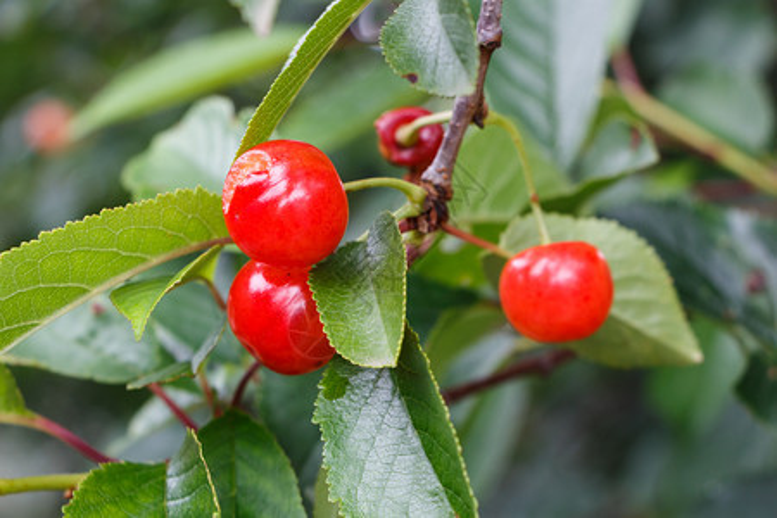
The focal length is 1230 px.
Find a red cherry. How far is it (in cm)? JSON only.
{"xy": [285, 204], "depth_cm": 17.1}
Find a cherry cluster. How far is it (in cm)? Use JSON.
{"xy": [282, 249], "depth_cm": 17.2}
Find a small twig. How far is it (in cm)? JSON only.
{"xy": [511, 373], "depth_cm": 26.5}
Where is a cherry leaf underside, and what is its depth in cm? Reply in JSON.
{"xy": [634, 296], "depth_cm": 22.2}
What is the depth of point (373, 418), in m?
0.179
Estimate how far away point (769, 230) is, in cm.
27.6
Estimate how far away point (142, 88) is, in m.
0.367
